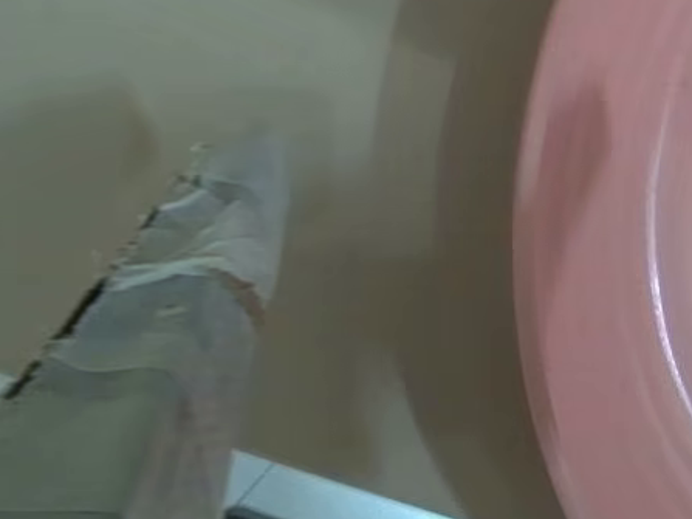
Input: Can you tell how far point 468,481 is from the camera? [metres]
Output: I'd estimate 0.174 m.
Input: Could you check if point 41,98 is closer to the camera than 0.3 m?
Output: Yes
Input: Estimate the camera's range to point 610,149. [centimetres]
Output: Point 610,149 sits about 16.4 cm away.
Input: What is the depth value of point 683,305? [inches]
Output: It's roughly 6.8 in from the lens.
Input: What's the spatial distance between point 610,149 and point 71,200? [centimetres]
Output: It comes to 8.5 cm.
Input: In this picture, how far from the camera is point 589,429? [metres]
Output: Roughly 0.162 m from the viewpoint.
